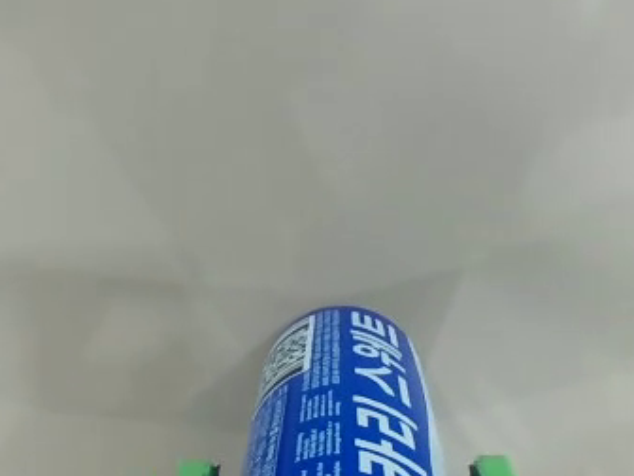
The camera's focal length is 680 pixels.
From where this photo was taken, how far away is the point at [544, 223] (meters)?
0.214 meters

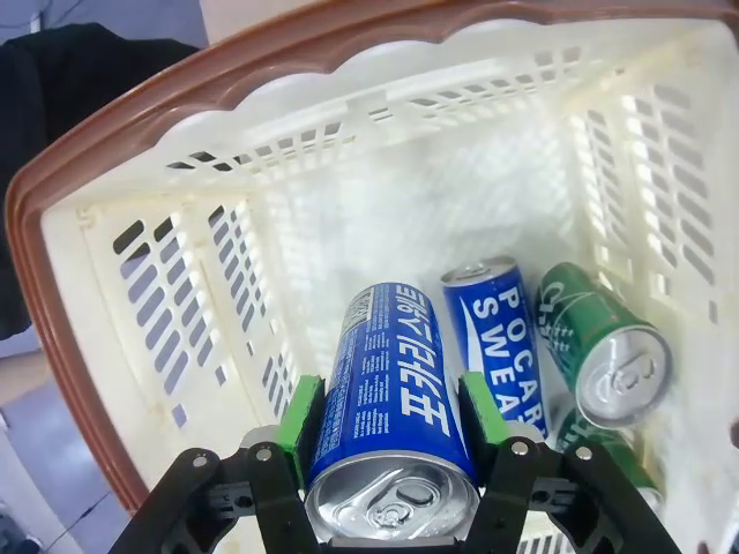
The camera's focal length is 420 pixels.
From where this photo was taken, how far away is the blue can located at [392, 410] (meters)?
0.113 meters

